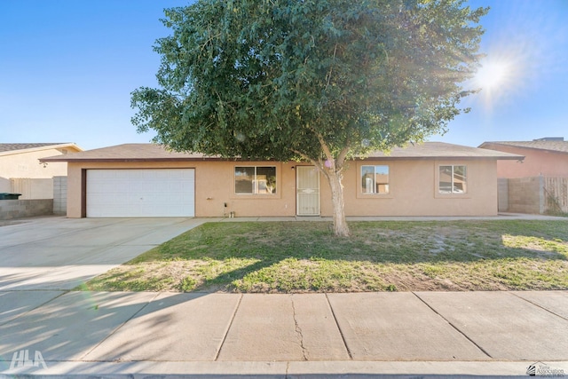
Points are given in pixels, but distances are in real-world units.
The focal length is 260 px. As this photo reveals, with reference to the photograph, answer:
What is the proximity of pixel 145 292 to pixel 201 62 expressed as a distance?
419 centimetres

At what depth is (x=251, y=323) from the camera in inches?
124

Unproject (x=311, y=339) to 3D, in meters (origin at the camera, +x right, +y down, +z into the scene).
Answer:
(0.29, 1.63, 2.84)

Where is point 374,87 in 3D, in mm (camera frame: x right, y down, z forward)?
(1750, -1963, 5027)

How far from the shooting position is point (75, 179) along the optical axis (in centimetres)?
1247

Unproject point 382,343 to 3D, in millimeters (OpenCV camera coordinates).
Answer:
(1033, 1627, 2754)

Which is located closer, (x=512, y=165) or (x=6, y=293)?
(x=6, y=293)

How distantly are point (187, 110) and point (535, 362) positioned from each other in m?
6.09

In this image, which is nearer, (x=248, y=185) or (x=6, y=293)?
(x=6, y=293)

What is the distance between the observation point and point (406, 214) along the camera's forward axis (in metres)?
12.1

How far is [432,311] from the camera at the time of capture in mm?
3432

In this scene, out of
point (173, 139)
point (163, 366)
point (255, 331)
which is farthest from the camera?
point (173, 139)

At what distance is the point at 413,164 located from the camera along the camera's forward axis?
12.1 metres

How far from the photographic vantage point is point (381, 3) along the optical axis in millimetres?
4867

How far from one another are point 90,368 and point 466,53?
8.62 meters

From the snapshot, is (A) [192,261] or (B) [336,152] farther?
(B) [336,152]

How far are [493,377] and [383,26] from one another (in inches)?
211

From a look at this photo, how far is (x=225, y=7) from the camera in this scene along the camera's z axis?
187 inches

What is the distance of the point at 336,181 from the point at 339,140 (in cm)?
131

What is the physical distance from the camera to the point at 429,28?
568 centimetres

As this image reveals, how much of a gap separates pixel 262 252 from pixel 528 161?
19605 mm

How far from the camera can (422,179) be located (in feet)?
39.8

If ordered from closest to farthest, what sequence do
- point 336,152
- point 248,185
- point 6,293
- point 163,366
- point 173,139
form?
point 163,366, point 6,293, point 173,139, point 336,152, point 248,185
